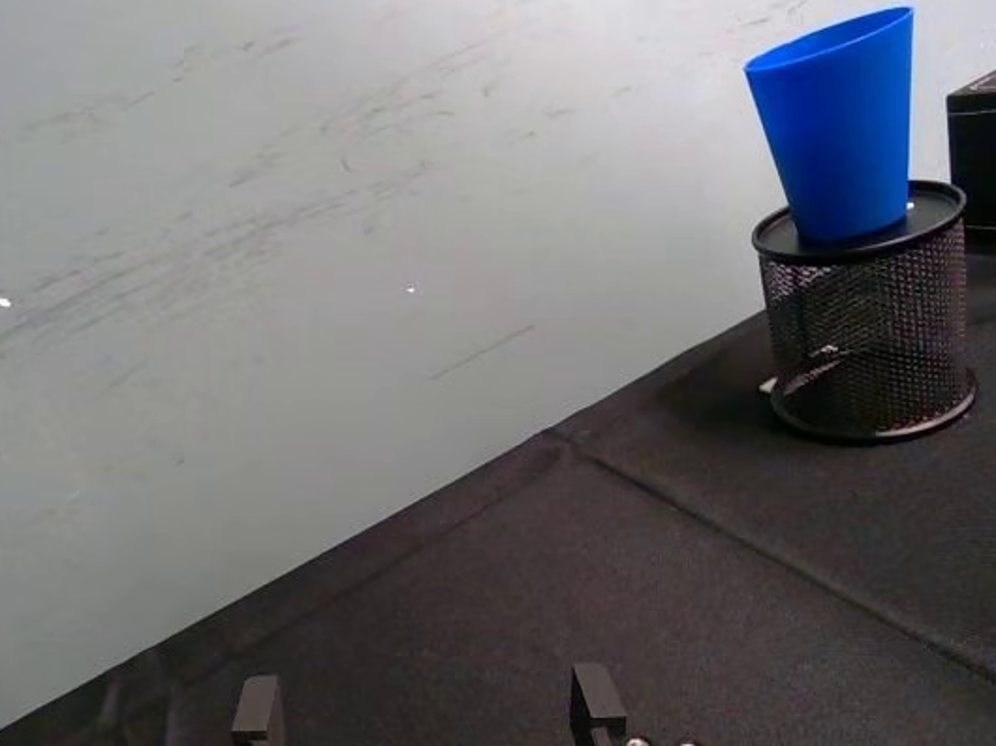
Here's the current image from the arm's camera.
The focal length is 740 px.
Operator: What depth does the camera see the blue cup at (millimetres)?
Robot: Around 292 millimeters
Operator: I'm curious how long the blue cup is. (in millimetres)
Robot: Around 94 millimeters
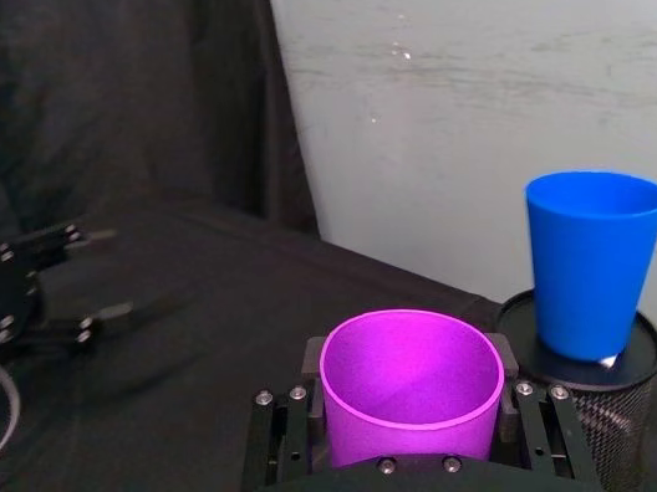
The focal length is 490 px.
Operator: What depth does the camera see the purple cup at pixel (412, 377) at (millimetres)?
Robot: Around 167 millimeters
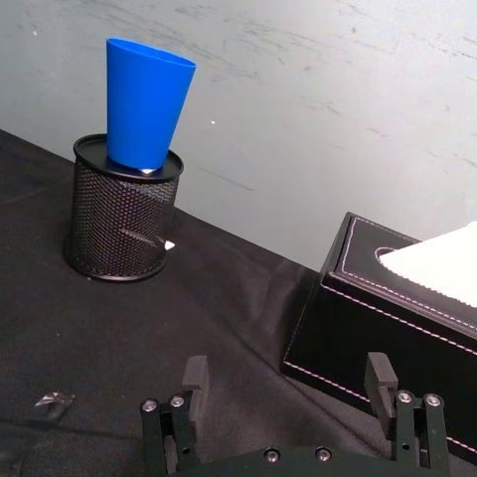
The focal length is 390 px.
Operator: What depth does the camera see the blue cup at (millimetres)?
Robot: Around 258 millimeters
